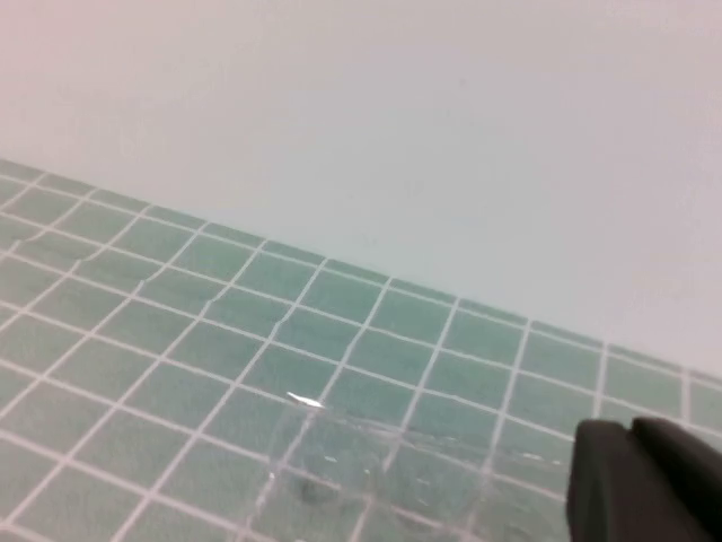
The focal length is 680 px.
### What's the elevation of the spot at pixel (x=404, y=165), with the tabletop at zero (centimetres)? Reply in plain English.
Its height is 8 cm.

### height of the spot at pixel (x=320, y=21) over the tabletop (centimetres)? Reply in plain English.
It's 16 cm up.

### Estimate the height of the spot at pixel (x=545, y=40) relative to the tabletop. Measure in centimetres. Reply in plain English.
It's 17 cm up.

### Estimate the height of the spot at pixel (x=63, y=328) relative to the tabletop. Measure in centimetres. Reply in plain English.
Its height is 0 cm.

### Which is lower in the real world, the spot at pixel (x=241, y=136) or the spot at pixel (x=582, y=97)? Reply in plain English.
It's the spot at pixel (x=241, y=136).

